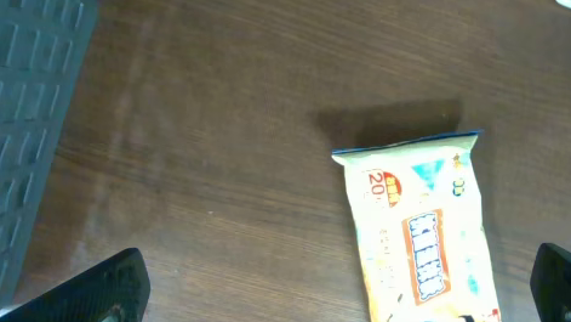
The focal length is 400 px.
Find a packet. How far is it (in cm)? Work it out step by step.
Location: (410, 181)
Edge pixels: (360, 253), (484, 236)
Apparent size = sqrt((484 - 360)**2 + (253 - 236)**2) = 125 px
Actual size ~ 11.8 cm
Depth = focal length * actual size / apparent size = 400 * 11.8 / 125 = 37.8 cm
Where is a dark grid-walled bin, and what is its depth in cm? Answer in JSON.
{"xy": [24, 3], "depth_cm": 24.0}
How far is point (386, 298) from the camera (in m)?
0.354
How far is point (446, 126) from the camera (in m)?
0.388
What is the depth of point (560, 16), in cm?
39.5
